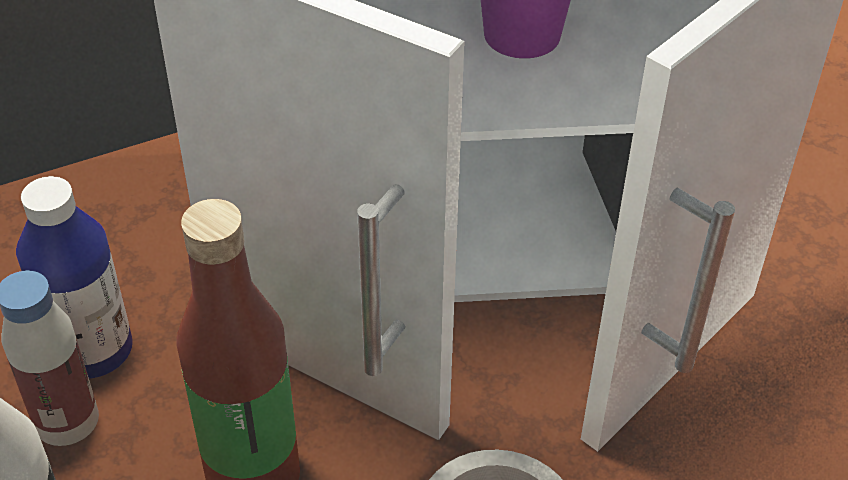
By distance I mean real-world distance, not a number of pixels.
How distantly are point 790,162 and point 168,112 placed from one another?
60.3 centimetres

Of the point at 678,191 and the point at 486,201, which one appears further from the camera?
the point at 486,201

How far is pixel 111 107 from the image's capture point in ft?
3.731

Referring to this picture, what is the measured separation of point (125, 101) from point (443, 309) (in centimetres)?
53.1

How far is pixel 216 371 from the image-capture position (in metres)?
0.679

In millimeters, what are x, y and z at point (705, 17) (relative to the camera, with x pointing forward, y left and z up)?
(609, -137, 108)

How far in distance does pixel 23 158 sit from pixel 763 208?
2.183 ft

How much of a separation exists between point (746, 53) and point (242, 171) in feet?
0.962

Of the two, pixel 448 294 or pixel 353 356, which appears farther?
pixel 353 356

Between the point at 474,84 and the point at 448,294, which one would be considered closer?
the point at 448,294

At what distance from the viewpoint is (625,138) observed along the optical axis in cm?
93.9

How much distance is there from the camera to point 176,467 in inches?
31.65

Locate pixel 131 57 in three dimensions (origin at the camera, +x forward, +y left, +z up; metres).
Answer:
(1.110, 0.259, 0.162)

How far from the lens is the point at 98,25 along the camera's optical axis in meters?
1.073

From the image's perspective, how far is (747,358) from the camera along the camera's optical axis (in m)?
0.868

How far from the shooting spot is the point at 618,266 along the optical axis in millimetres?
691

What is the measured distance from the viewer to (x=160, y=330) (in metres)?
0.881
